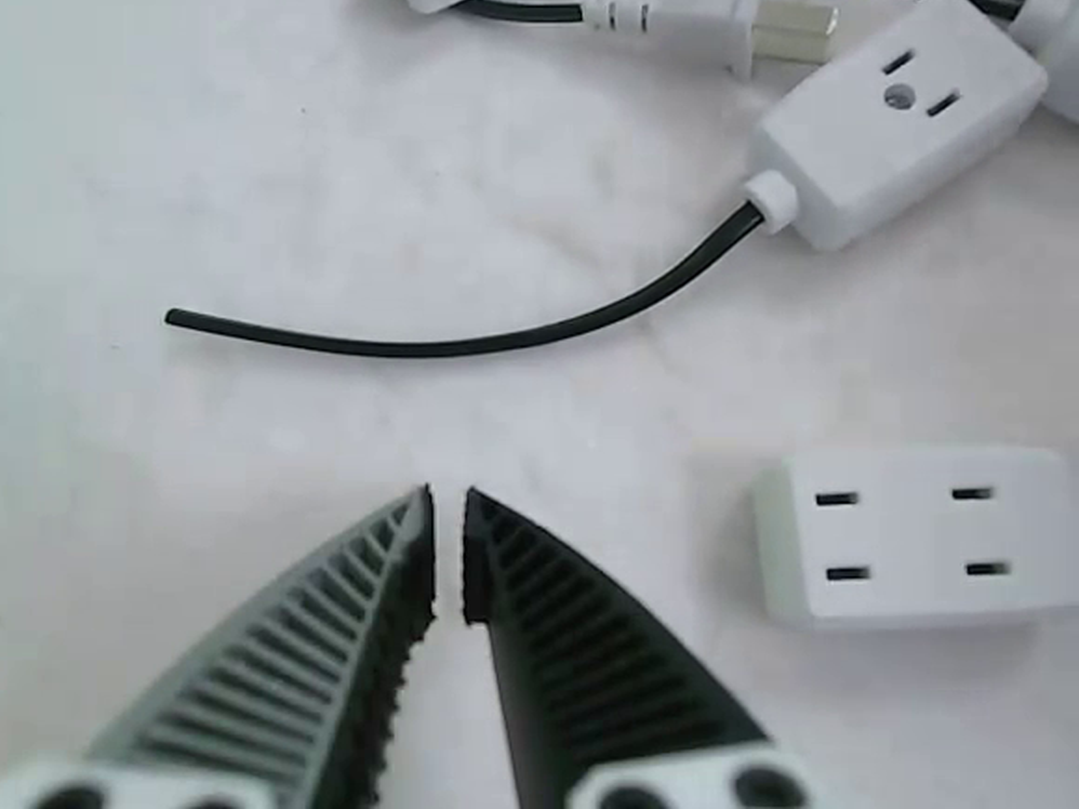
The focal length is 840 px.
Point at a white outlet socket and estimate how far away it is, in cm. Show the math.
Position in the image: (912, 536)
Edges: (912, 447), (919, 627)
Apparent size = √((919 - 912)² + (627 - 447)²) = 180 px
Real size ≈ 2.9 cm
Depth = focal length · real size / apparent size = 840 · 2.9 / 180 = 13.5 cm
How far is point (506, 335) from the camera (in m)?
0.169
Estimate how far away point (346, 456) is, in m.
0.172
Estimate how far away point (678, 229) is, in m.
0.173
